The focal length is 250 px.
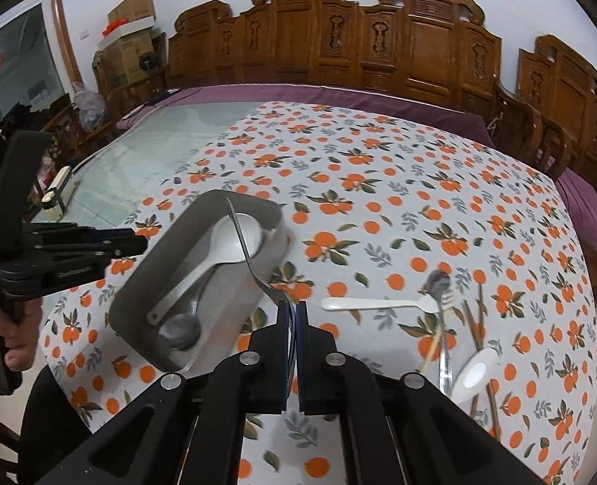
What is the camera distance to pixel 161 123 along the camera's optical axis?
2.221 ft

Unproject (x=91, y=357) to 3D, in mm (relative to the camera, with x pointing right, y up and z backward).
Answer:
(-261, -144, -211)

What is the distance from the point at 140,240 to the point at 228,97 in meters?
1.169

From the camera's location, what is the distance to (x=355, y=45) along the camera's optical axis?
2.998 feet

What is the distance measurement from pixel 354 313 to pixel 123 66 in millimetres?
2053

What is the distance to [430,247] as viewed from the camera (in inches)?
11.26

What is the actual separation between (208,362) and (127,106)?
1883 millimetres

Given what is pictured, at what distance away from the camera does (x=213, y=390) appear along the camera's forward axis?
6.0 centimetres

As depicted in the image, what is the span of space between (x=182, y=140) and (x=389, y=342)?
0.619m

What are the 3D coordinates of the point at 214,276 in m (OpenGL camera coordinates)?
(-0.098, -0.039, -0.279)

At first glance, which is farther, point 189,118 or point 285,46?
point 285,46

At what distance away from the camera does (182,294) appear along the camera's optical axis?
266 mm

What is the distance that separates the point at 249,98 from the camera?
1017 mm

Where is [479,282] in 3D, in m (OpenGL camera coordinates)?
(0.222, -0.048, -0.247)

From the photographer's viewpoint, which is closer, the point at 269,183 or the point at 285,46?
the point at 269,183

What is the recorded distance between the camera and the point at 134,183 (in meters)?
0.452

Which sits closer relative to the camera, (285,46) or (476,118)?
(476,118)

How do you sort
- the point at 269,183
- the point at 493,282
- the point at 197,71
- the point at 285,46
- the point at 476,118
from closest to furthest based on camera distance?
1. the point at 493,282
2. the point at 269,183
3. the point at 476,118
4. the point at 285,46
5. the point at 197,71

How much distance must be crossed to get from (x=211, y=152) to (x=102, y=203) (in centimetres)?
27.5

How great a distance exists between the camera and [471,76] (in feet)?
2.438

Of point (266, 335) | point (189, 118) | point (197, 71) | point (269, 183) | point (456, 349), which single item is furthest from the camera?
point (197, 71)

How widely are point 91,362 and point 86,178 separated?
59.6 cm

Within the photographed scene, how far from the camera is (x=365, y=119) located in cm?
53.2
